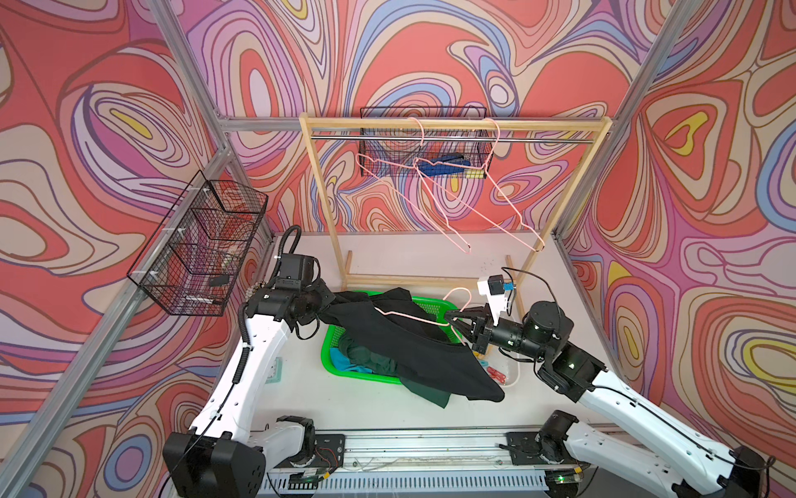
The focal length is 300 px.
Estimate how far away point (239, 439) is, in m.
0.399
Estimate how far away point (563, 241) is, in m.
1.265
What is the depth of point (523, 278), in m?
0.990
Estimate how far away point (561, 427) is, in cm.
65.5
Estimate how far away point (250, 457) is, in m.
0.408
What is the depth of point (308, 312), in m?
0.635
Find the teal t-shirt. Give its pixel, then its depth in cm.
(342, 362), 80.0 cm
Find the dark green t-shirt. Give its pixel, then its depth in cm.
(356, 355), 77.9 cm
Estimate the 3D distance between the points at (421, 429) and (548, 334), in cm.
48.1
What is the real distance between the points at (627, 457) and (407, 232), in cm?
94.3
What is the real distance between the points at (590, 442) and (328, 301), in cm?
60.8
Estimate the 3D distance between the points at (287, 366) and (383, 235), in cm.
61.7
